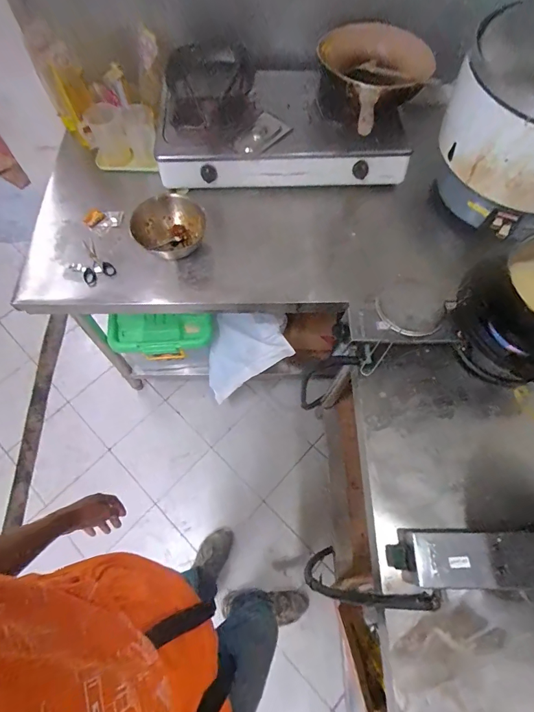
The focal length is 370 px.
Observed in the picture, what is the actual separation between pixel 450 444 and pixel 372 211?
2.229ft

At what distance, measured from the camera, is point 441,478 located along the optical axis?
759 mm

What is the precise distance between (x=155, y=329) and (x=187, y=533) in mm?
781

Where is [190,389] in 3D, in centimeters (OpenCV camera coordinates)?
(-33.6, 14.7, 162.5)

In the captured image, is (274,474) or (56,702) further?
(274,474)

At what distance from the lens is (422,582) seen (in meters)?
0.606

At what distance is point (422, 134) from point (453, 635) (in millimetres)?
1126

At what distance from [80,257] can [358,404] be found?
78.3 cm

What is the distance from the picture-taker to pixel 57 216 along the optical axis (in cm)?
100.7

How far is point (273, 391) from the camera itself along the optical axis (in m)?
1.536

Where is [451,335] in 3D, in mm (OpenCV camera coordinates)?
(416, -46, 830)

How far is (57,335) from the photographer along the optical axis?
173.4 centimetres

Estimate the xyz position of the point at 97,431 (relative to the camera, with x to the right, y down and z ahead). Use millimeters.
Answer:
(-719, 320, 1561)

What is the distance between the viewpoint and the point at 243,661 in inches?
28.55

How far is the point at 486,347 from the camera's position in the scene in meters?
0.810

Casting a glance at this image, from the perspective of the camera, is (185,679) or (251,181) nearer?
(185,679)

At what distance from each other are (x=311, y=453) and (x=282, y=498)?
0.207m

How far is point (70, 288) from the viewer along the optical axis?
93.6 cm

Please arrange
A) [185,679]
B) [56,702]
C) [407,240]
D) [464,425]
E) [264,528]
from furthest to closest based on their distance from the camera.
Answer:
[264,528] > [407,240] > [464,425] > [185,679] > [56,702]

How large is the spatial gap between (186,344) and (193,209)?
1.451 feet

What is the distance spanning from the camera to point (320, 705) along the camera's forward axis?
121.3 cm

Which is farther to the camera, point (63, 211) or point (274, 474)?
point (274, 474)

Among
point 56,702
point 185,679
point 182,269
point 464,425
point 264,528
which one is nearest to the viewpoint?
point 56,702
